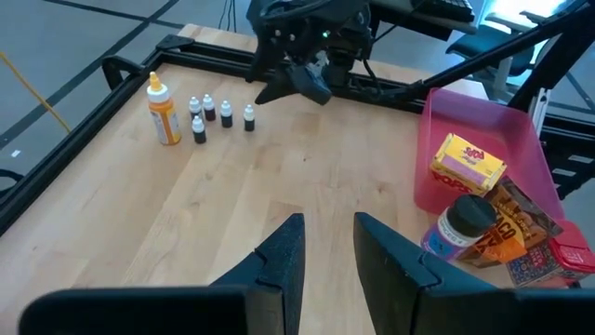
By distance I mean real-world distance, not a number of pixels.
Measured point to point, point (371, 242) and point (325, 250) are 32.1 cm apart.
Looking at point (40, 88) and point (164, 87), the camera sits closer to point (164, 87).
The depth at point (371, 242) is 8.5 cm.
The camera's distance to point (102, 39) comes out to 214.4 cm.
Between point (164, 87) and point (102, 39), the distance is 227.3 cm.
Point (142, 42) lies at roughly 218.0 cm from the camera.
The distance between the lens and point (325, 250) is 39.4 cm.
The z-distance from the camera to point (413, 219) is 44.4 cm.
